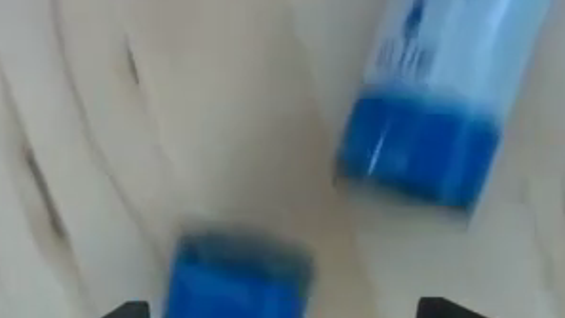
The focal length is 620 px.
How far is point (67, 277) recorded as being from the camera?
0.559ft

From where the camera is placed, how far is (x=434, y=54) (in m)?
0.137

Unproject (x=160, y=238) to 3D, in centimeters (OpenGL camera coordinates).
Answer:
(-3.4, -2.2, -17.0)

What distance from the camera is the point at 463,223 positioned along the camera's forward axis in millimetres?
169

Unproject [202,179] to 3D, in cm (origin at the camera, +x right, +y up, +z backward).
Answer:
(-2.2, -0.6, -17.0)

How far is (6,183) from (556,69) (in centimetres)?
15.3

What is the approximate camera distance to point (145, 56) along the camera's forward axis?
171 millimetres

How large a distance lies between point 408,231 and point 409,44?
5.3 centimetres

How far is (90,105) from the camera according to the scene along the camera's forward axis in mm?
171

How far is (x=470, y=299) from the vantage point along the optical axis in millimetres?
169

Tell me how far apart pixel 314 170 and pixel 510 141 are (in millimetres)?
52

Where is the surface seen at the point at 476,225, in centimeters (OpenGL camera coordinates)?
(5.2, -1.8, -16.9)

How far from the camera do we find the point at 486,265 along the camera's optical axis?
0.553ft

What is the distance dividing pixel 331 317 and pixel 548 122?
7.7 centimetres

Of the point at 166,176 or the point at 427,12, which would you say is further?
the point at 166,176

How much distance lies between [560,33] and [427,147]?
2.42 inches

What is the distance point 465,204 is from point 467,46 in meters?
0.034

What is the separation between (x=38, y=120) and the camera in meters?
0.171

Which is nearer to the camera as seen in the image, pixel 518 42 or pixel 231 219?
pixel 518 42

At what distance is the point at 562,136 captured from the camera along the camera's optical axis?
169 mm
